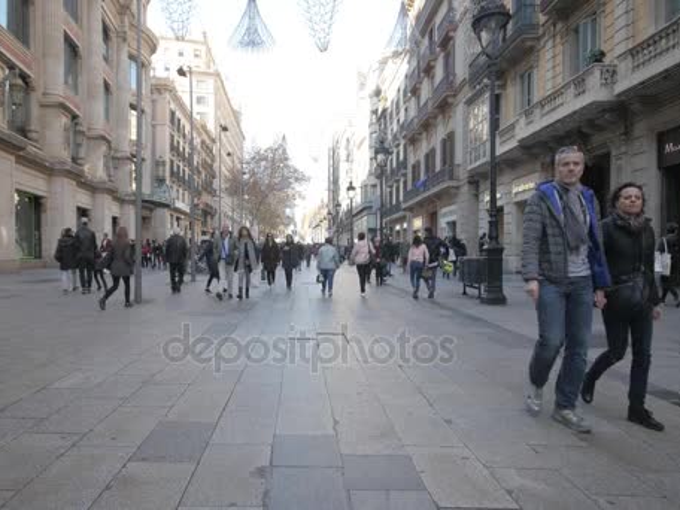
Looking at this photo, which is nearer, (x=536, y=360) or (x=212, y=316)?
(x=536, y=360)

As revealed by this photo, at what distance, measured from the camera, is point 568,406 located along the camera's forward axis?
3.77 meters

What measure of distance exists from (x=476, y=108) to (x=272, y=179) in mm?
25924

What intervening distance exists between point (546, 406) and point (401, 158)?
144 feet

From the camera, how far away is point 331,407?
407 centimetres

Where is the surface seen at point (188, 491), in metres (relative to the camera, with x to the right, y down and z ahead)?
(-0.75, 1.17, 2.59)

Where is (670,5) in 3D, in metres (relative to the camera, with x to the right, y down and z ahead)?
(8.49, -6.44, 14.26)

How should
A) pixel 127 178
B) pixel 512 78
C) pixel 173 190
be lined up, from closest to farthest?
pixel 512 78 < pixel 127 178 < pixel 173 190

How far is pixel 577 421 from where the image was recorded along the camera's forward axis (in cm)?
367

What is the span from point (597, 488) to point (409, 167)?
41.7 m

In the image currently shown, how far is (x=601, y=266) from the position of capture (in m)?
3.71

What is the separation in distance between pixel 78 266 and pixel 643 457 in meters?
13.4

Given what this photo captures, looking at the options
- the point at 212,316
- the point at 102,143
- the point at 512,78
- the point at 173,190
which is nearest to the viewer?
the point at 212,316

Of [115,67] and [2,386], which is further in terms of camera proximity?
[115,67]

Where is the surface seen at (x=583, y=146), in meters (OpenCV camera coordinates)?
(7.93, -3.53, 17.88)

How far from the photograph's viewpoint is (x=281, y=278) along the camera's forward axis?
2412 cm

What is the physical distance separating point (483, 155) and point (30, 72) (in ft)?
70.8

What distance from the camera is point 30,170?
23.9m

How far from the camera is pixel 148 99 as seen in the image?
155 feet

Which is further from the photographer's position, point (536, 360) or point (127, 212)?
point (127, 212)

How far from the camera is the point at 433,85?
35237 mm

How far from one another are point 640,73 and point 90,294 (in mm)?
15048

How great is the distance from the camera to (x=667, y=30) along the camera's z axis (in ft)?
42.5
